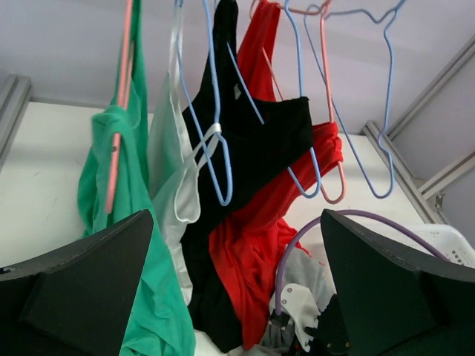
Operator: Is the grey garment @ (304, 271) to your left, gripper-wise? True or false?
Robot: false
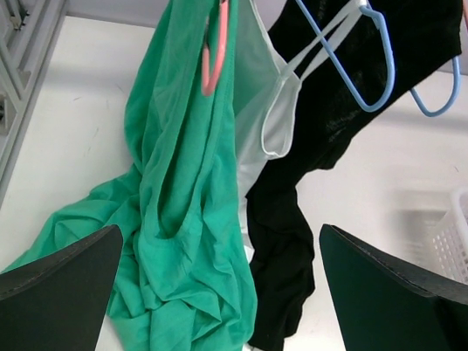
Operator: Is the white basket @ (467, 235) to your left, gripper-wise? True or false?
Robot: false
